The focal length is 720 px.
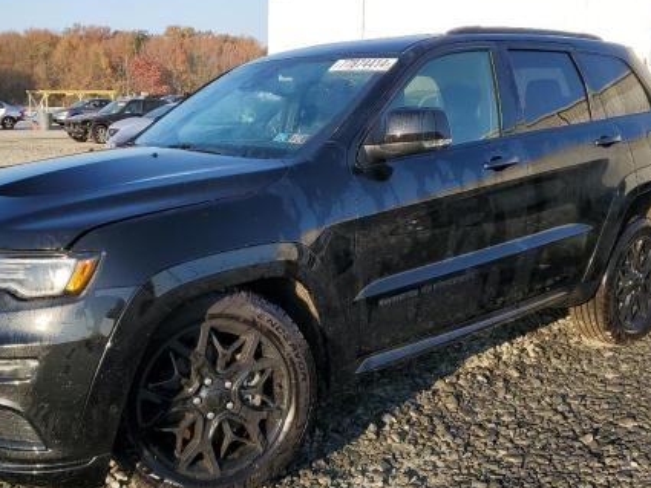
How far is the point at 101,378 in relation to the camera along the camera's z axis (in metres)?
2.31

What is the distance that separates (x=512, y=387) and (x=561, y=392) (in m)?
0.25

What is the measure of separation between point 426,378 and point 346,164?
153 centimetres

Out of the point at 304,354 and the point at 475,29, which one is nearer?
the point at 304,354

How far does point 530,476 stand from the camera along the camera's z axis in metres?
2.97

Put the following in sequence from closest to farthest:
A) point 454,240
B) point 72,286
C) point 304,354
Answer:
point 72,286 < point 304,354 < point 454,240

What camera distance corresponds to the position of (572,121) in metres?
4.06

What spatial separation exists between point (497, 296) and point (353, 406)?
0.90 metres

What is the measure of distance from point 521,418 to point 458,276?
0.80 meters

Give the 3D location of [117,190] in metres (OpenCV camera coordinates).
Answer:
(-0.75, -0.19, 2.58)

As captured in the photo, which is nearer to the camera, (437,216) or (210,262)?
(210,262)

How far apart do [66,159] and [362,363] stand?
161 cm

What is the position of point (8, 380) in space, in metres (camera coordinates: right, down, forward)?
(-1.01, 0.44, 2.25)

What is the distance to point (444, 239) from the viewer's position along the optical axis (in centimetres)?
326

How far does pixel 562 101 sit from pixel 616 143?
45 cm

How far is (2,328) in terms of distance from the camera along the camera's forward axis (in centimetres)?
225

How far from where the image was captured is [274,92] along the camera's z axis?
11.9 feet

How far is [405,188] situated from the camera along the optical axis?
310 centimetres

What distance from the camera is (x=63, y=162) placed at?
316cm

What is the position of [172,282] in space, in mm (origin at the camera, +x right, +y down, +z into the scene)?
(-517, 129, 2409)

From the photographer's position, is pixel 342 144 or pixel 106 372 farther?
pixel 342 144

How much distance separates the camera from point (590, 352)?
4.43m

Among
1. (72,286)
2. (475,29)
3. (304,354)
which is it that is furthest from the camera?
(475,29)
